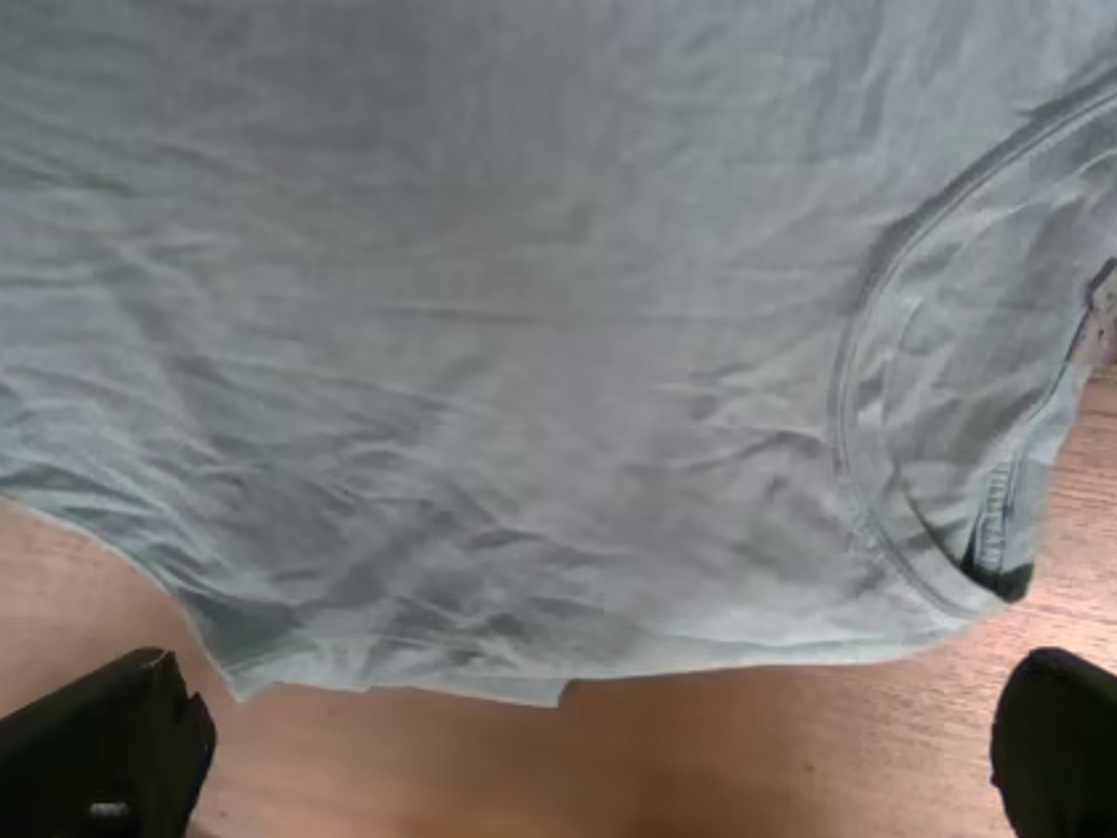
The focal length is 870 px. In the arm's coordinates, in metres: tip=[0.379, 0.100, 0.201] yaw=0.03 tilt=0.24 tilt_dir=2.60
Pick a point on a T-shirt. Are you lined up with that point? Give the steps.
T-shirt: at (525, 323)
Spot straight below the gripper: (725, 394)
Gap right in the image: about -0.070 m
Gap up in the image: about 0.022 m
Image right, in the arm's axes = (cos(yaw), sin(yaw)) = (cos(0.03), sin(0.03)) = (1.000, 0.030)
Image up, in the arm's axes = (-sin(yaw), cos(yaw)) = (-0.030, 1.000)
Move = gap right * image right + gap up * image up = -0.070 * (1.000, 0.030) + 0.022 * (-0.030, 1.000) = (-0.071, 0.020) m
Target = tip + move = (0.379, 0.100) + (-0.071, 0.020) = (0.308, 0.120) m
Distance to move = sqrt((-0.071)^2 + 0.020^2) = 0.074 m
Lined up (within 0.02 m)? 0.074 >= 0.02, so no
